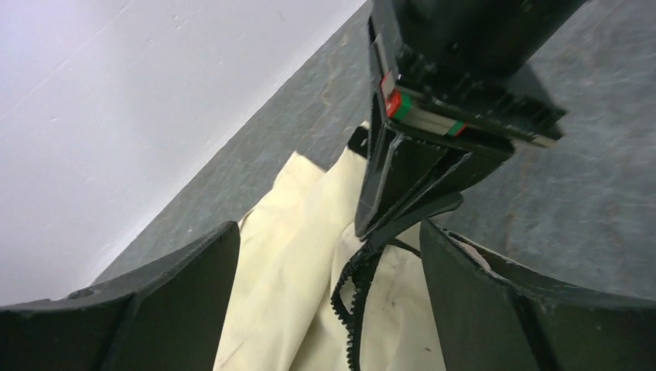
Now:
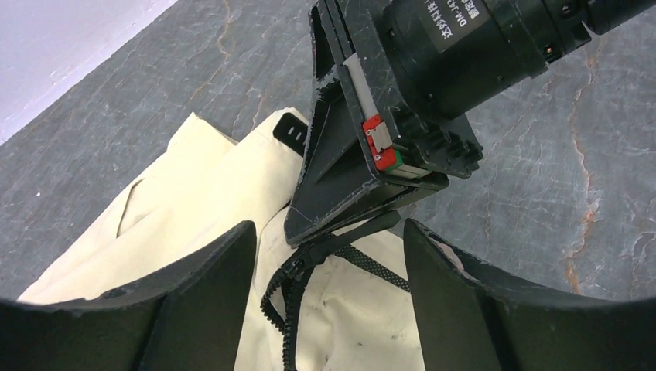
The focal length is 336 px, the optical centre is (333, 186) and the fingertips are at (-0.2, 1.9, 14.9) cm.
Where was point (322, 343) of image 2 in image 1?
[389, 345]
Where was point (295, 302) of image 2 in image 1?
[360, 297]
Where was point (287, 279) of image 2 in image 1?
[353, 271]
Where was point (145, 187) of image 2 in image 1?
[254, 216]
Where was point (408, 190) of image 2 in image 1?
[452, 156]
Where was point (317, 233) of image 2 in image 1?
[377, 219]
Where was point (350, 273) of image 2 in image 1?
[416, 268]
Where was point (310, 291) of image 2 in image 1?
[377, 286]
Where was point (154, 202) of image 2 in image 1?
[260, 227]
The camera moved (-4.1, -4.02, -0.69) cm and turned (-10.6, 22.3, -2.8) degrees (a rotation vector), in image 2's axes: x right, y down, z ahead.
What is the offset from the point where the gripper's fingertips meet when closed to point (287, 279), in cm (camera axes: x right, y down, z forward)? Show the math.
In image 1: (353, 271)
Lens distortion: small
With the camera's turn undone = (353, 271) rotated by (10.6, -22.3, 2.8) degrees = (216, 207)
Shift in y = 207 - 279 = -72 px
Pixels from centre = 207 - 186 = 21 px
Depth = (focal length * move down - pixels from centre * move ahead) / shift = (336 * (-4.02) - 21 * (-0.69)) / (-72) = (-1350.72 - (-14.49)) / (-72) = -1336.23 / (-72) = 18.6 cm
Right of the camera = (x - centre x) * depth / focal length = (287 - 333) * 18.6 / 336 = -2.5 cm
Down from the camera = (y - centre y) * depth / focal length = (279 - 186) * 18.6 / 336 = 5.1 cm
From the fingertips = (right, down, depth) - fingertips = (-2.5, 5.1, 18.6) - (-0.2, 1.9, 14.9) = (-2.3, 3.2, 3.7) cm
Between the fingers? no
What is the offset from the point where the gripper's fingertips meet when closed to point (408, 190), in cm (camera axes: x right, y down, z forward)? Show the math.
In image 1: (452, 156)
Lens distortion: small
With the camera's turn undone = (452, 156) rotated by (10.6, -22.3, 2.8) degrees = (321, 97)
Shift in y = 97 - 190 = -93 px
Pixels from centre = 97 - 186 = -89 px
Depth = (focal length * move down - pixels from centre * move ahead) / shift = (336 * (-4.02) - (-89) * (-0.69)) / (-93) = (-1350.72 - 61.41) / (-93) = -1412.13 / (-93) = 15.2 cm
Right of the camera = (x - centre x) * depth / focal length = (408 - 333) * 15.2 / 336 = 3.4 cm
Down from the camera = (y - centre y) * depth / focal length = (190 - 186) * 15.2 / 336 = 0.2 cm
From the fingertips = (right, down, depth) - fingertips = (3.4, 0.2, 15.2) - (-0.2, 1.9, 14.9) = (3.6, -1.7, 0.3) cm
Between the fingers? maybe
